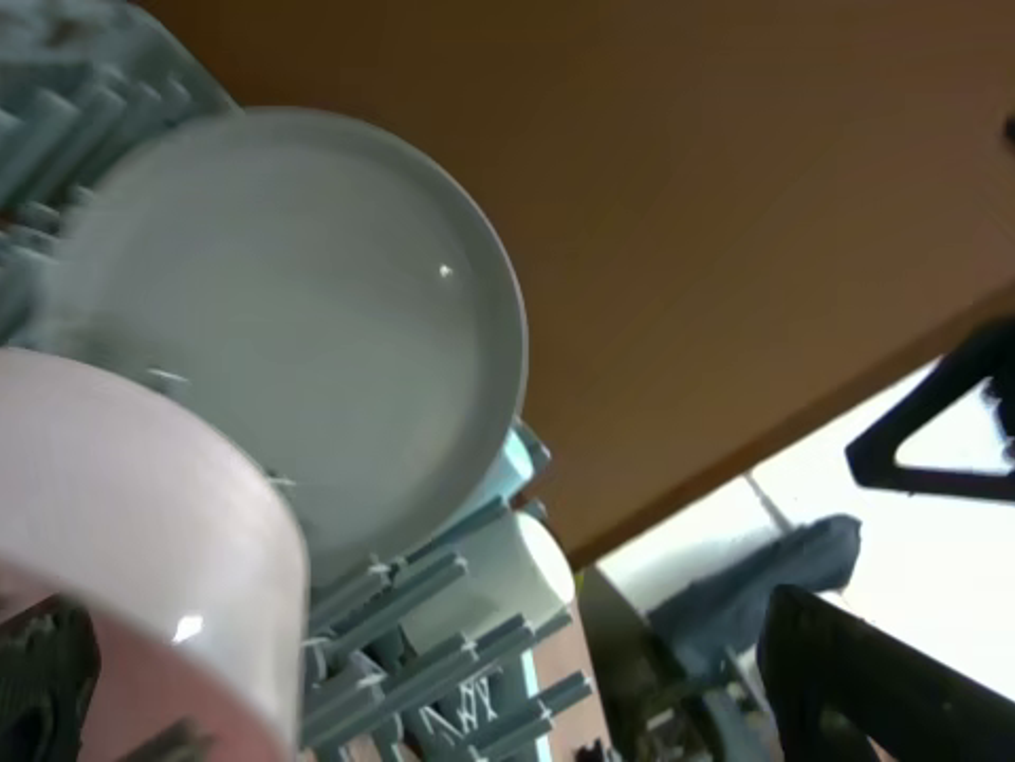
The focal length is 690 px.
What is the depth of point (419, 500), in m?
0.284
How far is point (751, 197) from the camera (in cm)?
65.5
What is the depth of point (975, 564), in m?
2.041
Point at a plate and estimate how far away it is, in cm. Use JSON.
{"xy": [288, 276], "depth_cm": 27.1}
